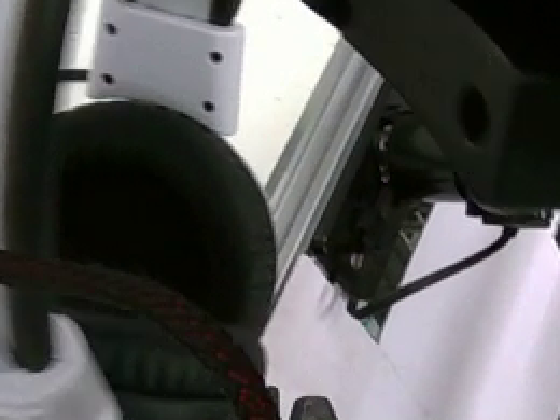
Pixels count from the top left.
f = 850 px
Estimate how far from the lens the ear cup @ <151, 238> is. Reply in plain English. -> Around 26.1 centimetres.
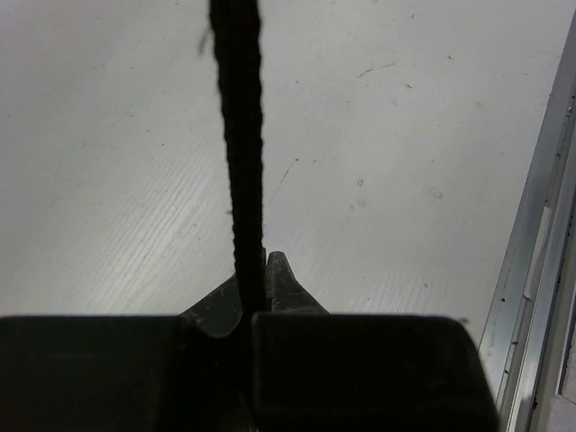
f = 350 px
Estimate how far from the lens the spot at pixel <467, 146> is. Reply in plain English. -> Around 26.3 centimetres.
